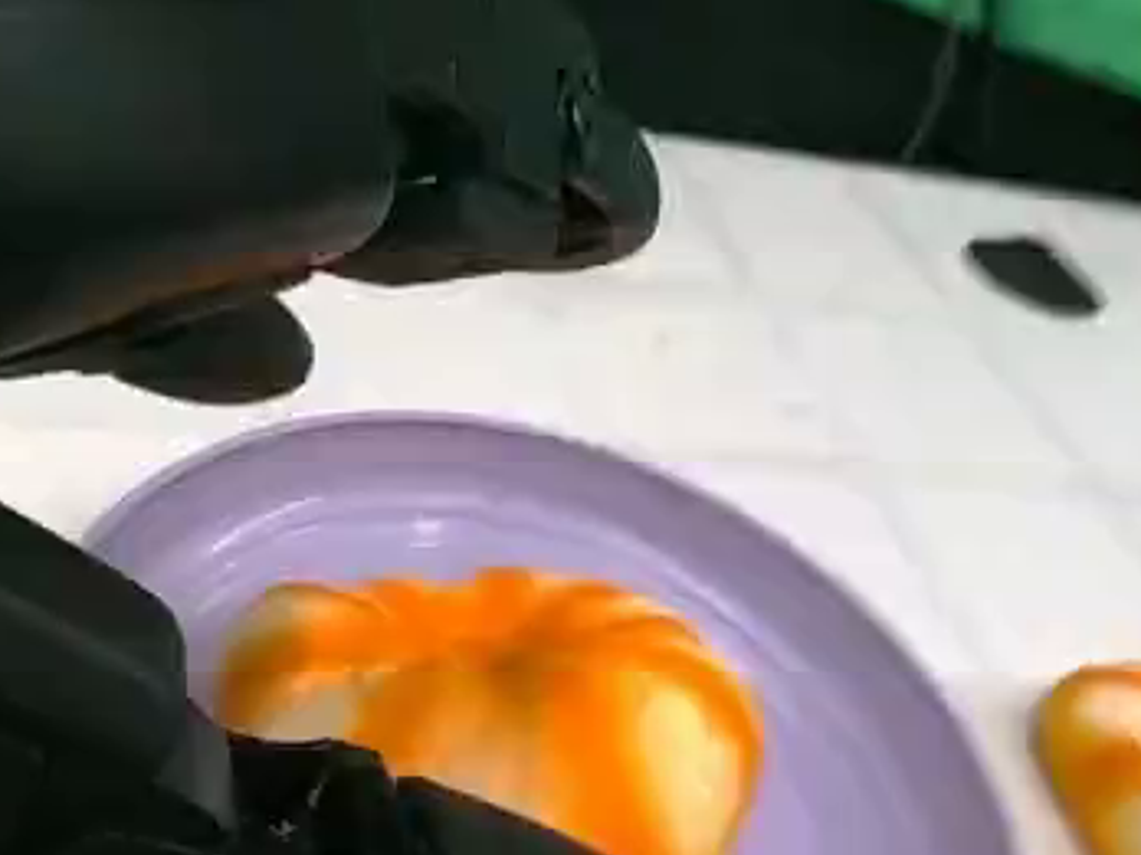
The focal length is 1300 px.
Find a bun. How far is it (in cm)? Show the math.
Position in the image: (509, 715)
Edge pixels: (266, 593), (753, 789)
Span in the image = √((753 - 266)² + (789 - 593)²) = 525 px
Physical span ≈ 9.7 cm
Depth = focal length · physical span / span in the image = 1300 · 9.7 / 525 = 24.0 cm
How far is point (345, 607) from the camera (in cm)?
24.6
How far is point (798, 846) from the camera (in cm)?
27.3
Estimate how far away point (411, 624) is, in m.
0.248
